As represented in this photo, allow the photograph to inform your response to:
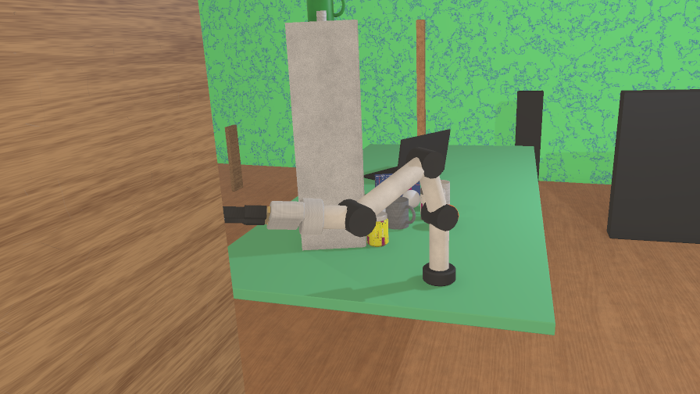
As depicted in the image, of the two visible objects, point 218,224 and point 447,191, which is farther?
point 447,191

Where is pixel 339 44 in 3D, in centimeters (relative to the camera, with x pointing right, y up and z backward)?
(-2.8, 40.7, -138.5)

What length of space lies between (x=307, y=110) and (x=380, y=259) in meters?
0.460

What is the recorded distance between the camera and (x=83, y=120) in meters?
0.309

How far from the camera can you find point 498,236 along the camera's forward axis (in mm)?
1583

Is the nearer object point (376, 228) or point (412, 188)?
point (376, 228)

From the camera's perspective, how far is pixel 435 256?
127.7 centimetres

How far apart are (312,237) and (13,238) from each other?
127.3cm

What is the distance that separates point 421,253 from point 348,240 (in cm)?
21.9

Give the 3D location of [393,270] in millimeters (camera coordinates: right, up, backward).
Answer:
(115, -196, -1380)

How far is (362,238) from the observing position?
5.057ft

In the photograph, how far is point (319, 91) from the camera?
141.8cm

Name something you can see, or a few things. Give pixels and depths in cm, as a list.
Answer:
- ball [412, 198]: 185.2 cm
- jar [379, 231]: 152.7 cm

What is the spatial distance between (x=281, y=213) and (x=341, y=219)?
0.133 meters

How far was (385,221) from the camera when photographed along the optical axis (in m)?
1.531

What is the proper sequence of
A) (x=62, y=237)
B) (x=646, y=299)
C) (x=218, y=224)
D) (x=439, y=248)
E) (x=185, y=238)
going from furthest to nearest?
(x=646, y=299), (x=439, y=248), (x=218, y=224), (x=185, y=238), (x=62, y=237)

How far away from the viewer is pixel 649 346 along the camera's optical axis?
2.045 meters

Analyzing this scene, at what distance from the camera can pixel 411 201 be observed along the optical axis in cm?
185.3
